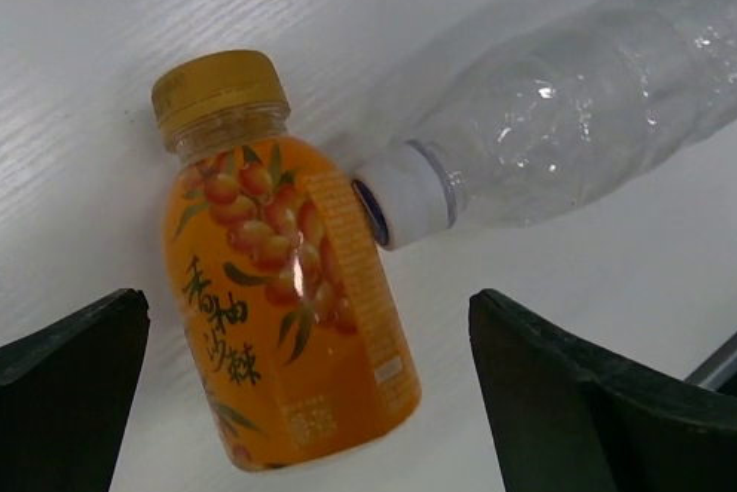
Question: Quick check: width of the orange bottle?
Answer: approximately 5.7 centimeters

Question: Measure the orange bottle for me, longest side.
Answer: approximately 11.2 centimeters

